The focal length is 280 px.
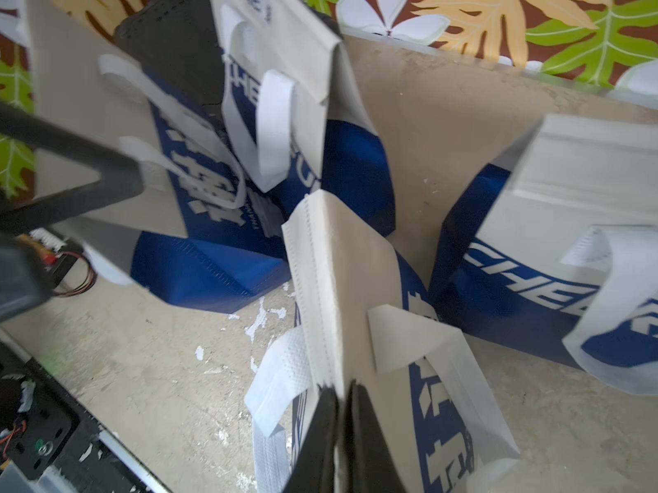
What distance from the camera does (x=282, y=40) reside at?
6.81 inches

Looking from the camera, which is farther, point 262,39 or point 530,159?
point 262,39

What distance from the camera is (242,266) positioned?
0.926 feet

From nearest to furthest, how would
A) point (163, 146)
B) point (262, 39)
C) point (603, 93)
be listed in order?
point (262, 39), point (163, 146), point (603, 93)

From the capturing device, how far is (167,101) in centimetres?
27.1

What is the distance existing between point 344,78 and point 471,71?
16.90 inches

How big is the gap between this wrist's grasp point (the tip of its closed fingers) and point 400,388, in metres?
0.04

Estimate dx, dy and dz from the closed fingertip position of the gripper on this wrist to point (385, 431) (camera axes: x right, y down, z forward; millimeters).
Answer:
(18, 18, 13)

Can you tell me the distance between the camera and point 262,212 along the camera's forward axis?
0.32 meters

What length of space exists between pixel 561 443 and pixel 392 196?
0.968 feet

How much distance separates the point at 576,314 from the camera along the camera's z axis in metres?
0.18

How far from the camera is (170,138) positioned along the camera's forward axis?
0.814 feet

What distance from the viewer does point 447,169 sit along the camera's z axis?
1.316 ft

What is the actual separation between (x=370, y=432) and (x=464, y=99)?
50.1 centimetres

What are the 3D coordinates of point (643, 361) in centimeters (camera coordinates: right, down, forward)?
(22.5, 7.7, 18.7)

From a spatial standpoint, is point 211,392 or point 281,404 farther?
point 211,392

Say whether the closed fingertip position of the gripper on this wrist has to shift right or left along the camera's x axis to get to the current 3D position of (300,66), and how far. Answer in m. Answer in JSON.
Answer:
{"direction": "left", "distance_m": 0.022}

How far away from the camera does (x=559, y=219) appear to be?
13.7 cm

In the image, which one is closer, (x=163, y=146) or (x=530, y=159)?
(x=530, y=159)

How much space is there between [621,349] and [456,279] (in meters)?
0.12

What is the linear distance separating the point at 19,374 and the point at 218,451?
30.4cm

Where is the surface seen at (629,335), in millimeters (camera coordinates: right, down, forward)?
(201, 55, 176)

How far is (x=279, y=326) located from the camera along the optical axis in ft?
1.21

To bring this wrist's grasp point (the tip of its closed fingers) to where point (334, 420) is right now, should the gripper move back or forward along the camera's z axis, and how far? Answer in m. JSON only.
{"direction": "back", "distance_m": 0.018}

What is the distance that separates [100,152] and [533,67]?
609 millimetres

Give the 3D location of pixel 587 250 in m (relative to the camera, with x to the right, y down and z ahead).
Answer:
(0.140, 0.002, 0.143)

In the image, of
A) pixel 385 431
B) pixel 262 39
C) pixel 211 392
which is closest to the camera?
pixel 385 431
